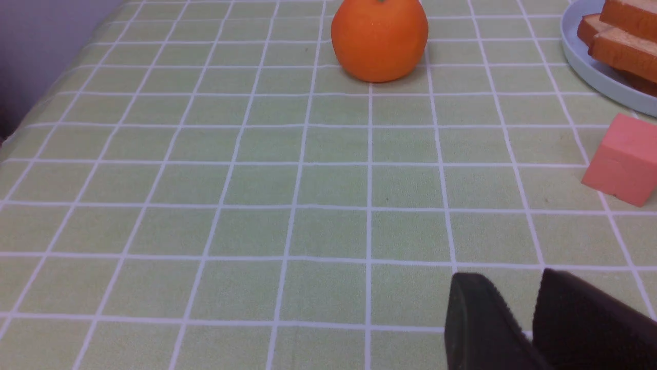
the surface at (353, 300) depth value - 10 inches
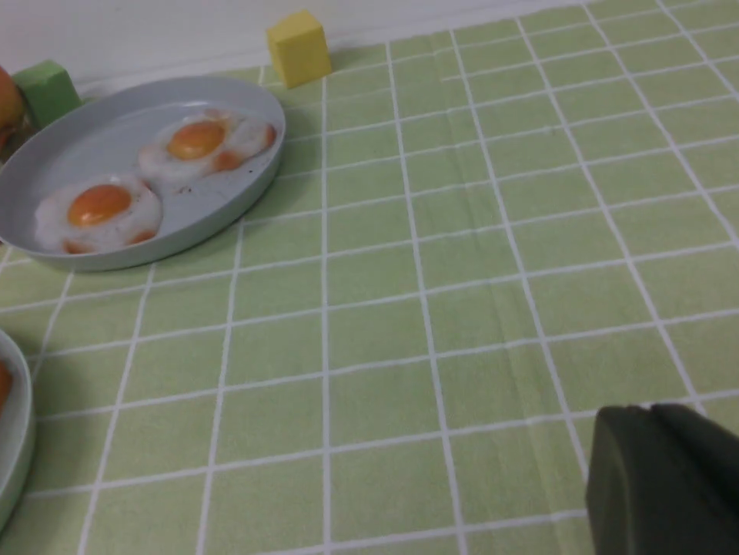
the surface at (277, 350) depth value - 13 inches
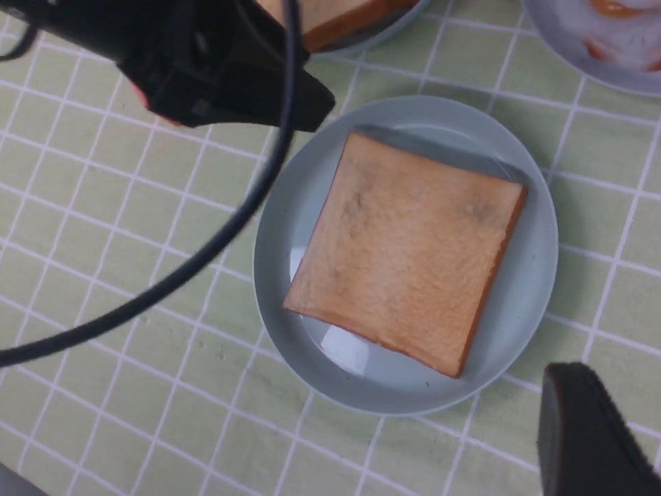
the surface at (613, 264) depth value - 13 inches
